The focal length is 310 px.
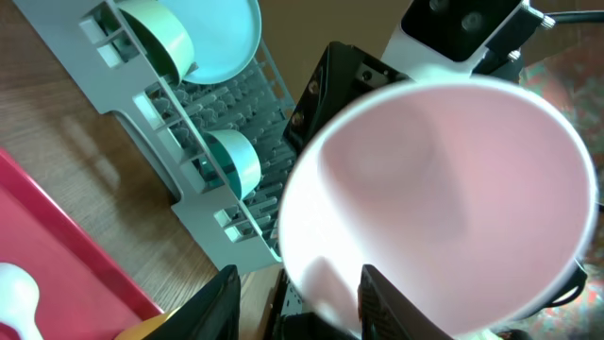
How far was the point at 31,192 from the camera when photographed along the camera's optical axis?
28.0 cm

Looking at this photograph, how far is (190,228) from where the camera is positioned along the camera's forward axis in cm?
45.9

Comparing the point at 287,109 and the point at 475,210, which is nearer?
the point at 475,210

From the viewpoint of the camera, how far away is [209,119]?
22.89 inches

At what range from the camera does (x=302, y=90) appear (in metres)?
0.840

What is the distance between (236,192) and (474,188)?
13.42 inches

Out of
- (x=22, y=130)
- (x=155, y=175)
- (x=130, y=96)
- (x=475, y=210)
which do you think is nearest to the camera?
(x=475, y=210)

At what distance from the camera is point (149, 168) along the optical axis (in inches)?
17.20

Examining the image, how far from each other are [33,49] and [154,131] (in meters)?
0.150

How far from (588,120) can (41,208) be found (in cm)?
315.8

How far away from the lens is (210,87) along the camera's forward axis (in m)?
0.622

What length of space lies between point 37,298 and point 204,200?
0.674ft

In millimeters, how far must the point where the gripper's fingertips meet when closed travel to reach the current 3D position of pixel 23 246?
307

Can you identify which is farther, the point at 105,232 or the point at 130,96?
the point at 130,96

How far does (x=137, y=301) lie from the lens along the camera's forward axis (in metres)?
0.341

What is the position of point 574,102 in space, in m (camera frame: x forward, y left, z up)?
(2.248, -2.017, 0.507)

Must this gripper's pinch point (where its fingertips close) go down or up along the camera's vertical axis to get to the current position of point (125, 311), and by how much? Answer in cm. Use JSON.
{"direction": "down", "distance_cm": 12.1}

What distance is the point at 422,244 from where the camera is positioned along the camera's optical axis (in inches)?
5.32

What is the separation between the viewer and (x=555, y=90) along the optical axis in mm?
2231

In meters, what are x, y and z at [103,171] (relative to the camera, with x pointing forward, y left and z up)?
(0.368, 0.242, -0.001)

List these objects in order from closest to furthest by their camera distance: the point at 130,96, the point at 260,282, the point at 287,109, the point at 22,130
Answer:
the point at 22,130 < the point at 130,96 < the point at 260,282 < the point at 287,109

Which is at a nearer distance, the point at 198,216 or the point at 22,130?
the point at 22,130

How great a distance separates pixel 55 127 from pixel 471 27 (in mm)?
401

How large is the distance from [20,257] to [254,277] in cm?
37.3

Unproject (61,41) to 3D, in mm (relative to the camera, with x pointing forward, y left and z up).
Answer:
(352, 280, 151)

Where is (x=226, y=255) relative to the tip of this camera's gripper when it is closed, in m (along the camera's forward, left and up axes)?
(0.381, 0.119, -0.098)

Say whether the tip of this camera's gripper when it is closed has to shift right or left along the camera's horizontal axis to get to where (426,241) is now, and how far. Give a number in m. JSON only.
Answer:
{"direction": "right", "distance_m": 0.056}
